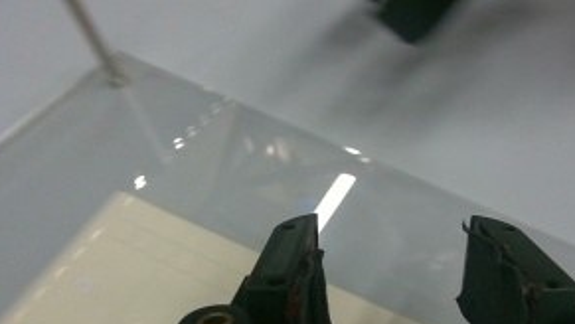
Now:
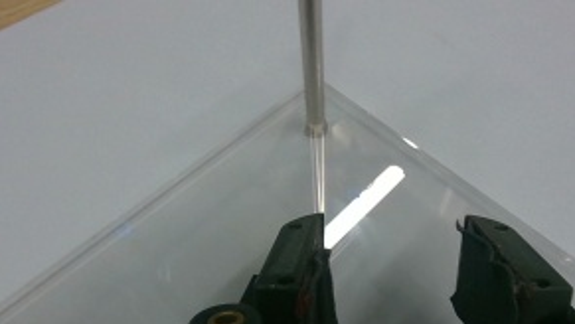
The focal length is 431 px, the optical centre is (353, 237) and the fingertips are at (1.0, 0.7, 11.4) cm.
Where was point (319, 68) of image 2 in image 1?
[104, 38]
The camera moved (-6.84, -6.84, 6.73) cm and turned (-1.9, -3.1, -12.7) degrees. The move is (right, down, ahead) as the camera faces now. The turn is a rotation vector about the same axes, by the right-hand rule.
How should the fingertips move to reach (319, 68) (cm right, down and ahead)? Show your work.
In image 1: (104, 38)
Lens distortion: small
With the camera's turn undone = (104, 38) rotated by (1.9, 3.1, 12.7) degrees = (180, -21)
Disparity in x = 180 - 319 = -139 px
Pixels from centre = 180 - 353 = -173 px
Depth = (focal length * move right - pixels from centre * move ahead) / disparity = (431 * (-6.84) - (-173) * 6.73) / (-139) = (-2948.04 - (-1164.29)) / (-139) = -1783.75 / (-139) = 12.8 cm
Right of the camera = (x - centre x) * depth / focal length = (319 - 353) * 12.8 / 431 = -1.0 cm
Down from the camera = (y - centre y) * depth / focal length = (68 - 237) * 12.8 / 431 = -5.0 cm
Offset = (right, down, depth) - fingertips = (-1.0, -5.0, 12.8) - (1.0, 0.7, 11.4) = (-2.0, -5.7, 1.4) cm
Is that point where the fingertips would close? no
